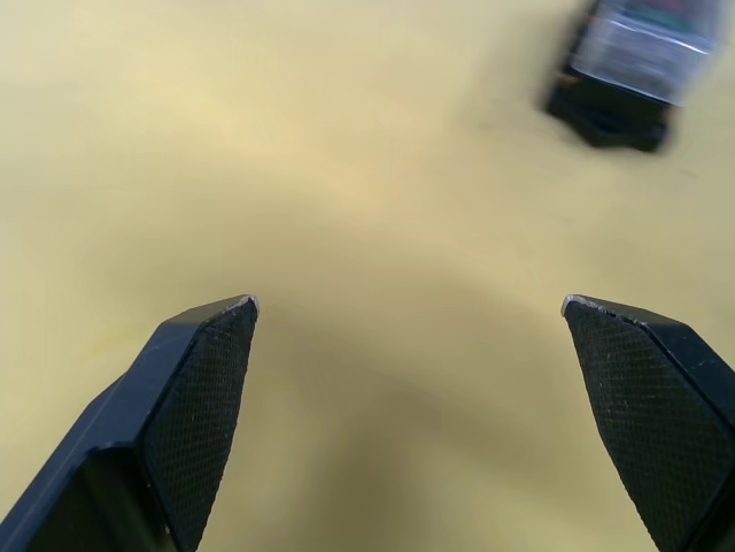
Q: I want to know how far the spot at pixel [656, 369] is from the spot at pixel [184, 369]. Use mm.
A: 73 millimetres
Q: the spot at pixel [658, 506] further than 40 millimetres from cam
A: yes
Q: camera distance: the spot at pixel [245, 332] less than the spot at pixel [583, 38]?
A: yes
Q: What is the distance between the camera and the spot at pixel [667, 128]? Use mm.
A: 173 millimetres
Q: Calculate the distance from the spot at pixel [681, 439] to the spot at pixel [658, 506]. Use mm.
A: 13 millimetres
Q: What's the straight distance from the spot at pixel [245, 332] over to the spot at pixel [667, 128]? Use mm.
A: 176 millimetres
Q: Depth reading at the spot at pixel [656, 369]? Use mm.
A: 71 millimetres
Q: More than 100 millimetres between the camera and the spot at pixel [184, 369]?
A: no
